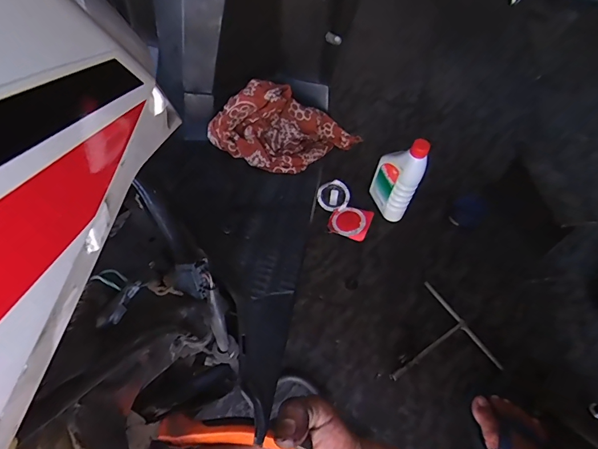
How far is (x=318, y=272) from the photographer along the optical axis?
0.74 m

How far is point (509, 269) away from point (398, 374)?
315 millimetres

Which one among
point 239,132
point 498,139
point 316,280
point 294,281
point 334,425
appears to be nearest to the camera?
point 334,425

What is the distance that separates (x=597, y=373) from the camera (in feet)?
2.21

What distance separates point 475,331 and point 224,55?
0.61 m

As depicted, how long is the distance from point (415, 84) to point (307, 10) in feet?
1.93

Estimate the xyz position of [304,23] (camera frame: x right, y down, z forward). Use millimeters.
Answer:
(8, -256, 511)

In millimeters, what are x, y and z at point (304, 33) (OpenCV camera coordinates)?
(7, -249, 524)

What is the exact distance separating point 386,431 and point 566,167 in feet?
2.39

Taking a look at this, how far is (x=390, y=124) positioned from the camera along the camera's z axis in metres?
0.96

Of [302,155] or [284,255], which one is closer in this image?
[284,255]

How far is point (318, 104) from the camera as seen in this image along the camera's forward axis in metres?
0.60

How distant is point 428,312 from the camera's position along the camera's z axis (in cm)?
71.0

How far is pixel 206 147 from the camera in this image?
0.52 meters

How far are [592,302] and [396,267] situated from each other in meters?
0.36

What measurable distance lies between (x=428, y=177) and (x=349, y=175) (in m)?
0.19

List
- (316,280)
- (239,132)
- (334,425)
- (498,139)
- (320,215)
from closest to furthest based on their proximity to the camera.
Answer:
(334,425) → (239,132) → (316,280) → (320,215) → (498,139)

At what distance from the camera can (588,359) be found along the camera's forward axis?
27.09 inches

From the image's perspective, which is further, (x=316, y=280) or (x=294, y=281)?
(x=316, y=280)

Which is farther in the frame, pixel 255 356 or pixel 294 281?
pixel 294 281

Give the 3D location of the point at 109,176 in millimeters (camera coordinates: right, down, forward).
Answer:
(-46, -12, 97)

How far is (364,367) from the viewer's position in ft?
2.16

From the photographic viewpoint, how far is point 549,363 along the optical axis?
2.216 ft
